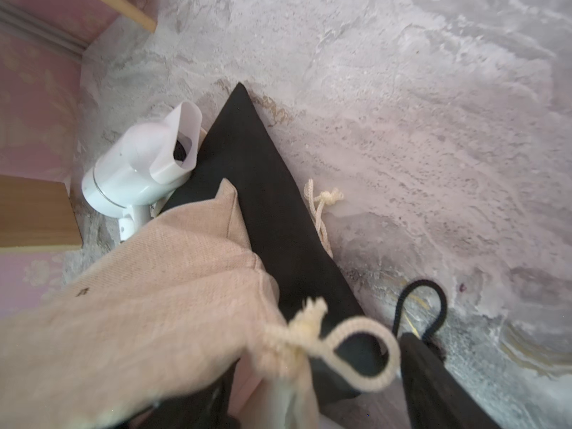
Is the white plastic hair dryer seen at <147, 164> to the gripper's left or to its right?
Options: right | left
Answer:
left
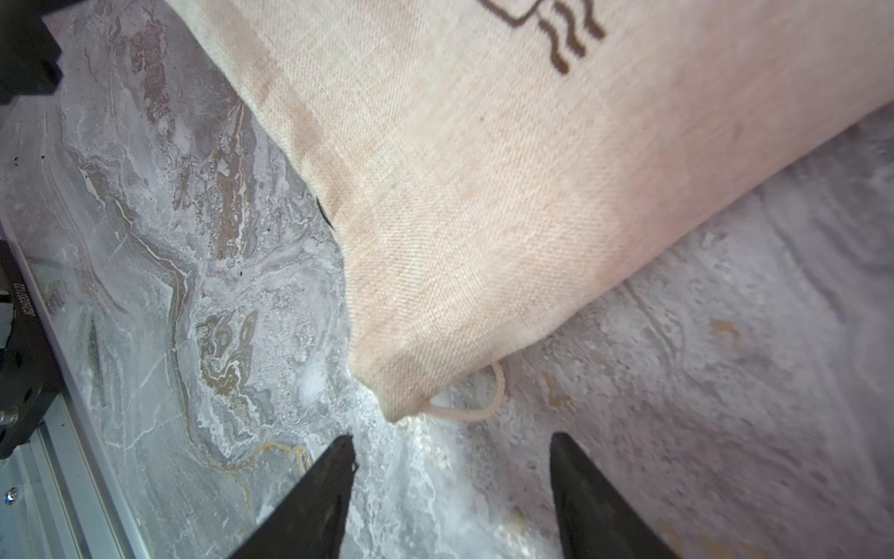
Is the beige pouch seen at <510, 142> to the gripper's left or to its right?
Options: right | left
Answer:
right
